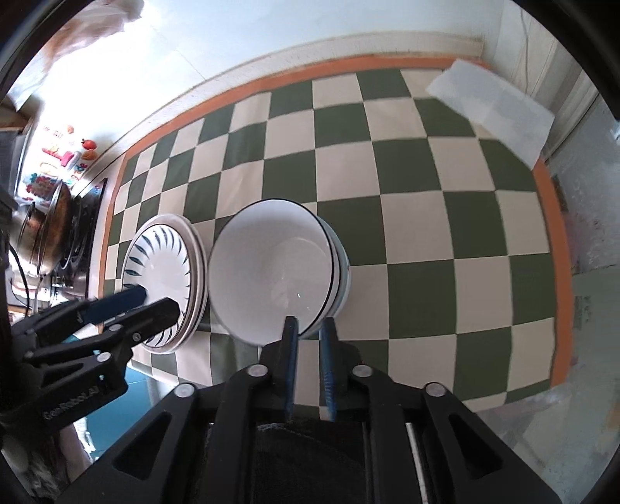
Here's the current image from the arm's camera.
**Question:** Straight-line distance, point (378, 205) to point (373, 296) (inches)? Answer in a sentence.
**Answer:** Measured point to point, point (378, 205) and point (373, 296) are 4 in apart.

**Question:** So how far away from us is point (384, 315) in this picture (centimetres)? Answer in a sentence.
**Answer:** From the viewpoint of this photo, point (384, 315) is 24 cm away.

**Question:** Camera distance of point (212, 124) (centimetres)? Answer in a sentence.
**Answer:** Point (212, 124) appears at a camera distance of 38 cm.

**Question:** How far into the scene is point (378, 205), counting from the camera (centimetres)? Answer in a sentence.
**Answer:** Point (378, 205) is at a depth of 26 cm.

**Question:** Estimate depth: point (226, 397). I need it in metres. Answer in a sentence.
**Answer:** Point (226, 397) is at a depth of 0.06 m.

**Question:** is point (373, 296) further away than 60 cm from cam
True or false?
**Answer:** false

